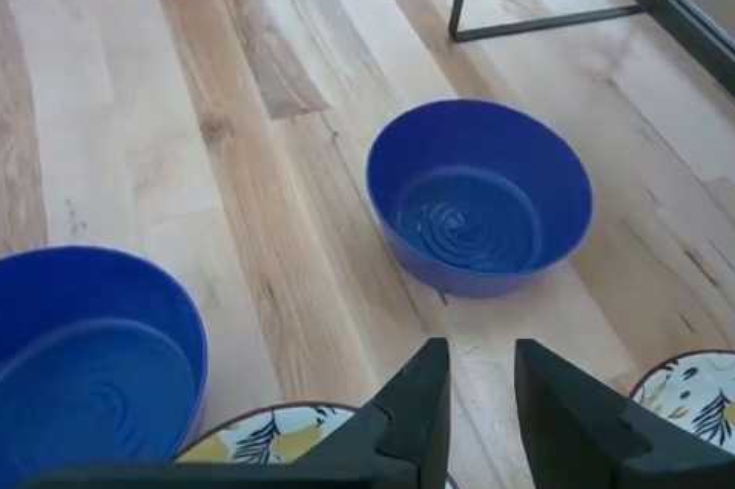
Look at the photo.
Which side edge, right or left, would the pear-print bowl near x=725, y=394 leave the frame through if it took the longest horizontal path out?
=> left
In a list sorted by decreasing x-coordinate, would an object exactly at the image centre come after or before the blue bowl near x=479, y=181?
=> after
